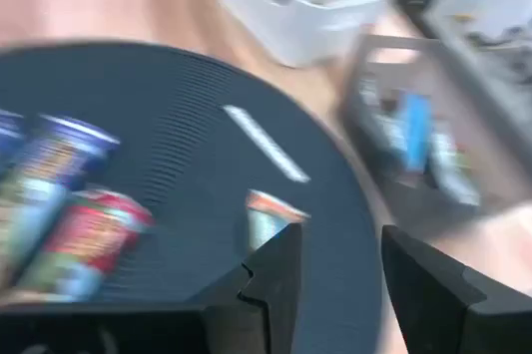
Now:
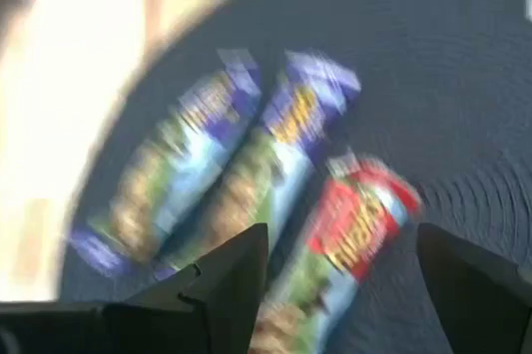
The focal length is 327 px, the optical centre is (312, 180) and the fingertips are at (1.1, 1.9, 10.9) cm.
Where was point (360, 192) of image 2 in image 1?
[104, 212]
